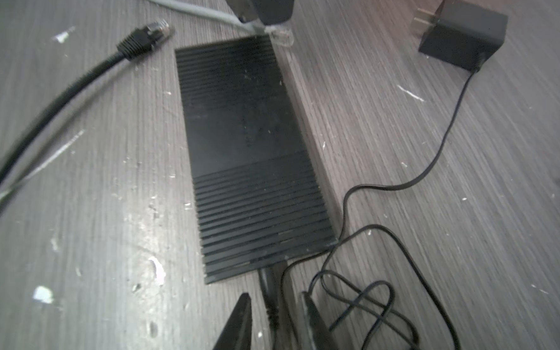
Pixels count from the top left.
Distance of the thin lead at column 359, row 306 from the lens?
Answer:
11.8 cm
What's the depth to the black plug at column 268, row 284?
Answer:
11.3 cm
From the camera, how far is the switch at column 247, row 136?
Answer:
12.5 cm
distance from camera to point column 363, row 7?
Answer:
21.0 cm
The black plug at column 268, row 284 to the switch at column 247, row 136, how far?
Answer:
7.8 cm
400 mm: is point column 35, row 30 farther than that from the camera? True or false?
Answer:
False
